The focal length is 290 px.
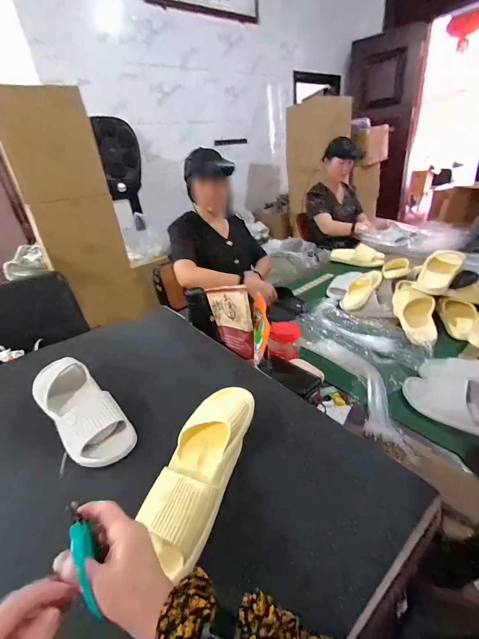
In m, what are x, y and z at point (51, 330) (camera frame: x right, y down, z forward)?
(-0.762, 0.044, 1.190)

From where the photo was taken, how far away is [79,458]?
20.59 inches

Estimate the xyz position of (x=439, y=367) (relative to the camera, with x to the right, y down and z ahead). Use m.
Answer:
(0.501, 0.120, 0.734)

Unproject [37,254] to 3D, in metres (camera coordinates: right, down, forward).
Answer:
(-1.607, -0.515, 2.335)

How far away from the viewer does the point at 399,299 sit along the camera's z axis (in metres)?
1.02

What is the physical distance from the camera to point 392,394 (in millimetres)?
759

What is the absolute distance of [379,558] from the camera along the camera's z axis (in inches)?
15.98

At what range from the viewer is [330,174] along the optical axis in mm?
2140

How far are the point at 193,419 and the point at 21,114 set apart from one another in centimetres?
207.8

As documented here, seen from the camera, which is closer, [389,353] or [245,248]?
[389,353]

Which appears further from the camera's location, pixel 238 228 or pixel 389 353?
pixel 238 228

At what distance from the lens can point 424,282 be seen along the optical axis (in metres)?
1.01

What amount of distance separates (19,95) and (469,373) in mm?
2383

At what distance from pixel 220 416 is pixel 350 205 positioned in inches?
90.58

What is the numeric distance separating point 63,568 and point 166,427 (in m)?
0.31

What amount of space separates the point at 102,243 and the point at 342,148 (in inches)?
69.99

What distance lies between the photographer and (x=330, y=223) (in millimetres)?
2048

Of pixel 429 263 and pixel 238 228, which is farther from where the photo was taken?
pixel 238 228

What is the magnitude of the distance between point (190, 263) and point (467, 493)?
105.2 centimetres

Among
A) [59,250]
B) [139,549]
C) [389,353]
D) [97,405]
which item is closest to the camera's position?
[139,549]

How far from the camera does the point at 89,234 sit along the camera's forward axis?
6.820 ft

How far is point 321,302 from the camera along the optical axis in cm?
121.0

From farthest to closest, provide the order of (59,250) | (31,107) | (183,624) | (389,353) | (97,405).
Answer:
(59,250), (31,107), (389,353), (97,405), (183,624)
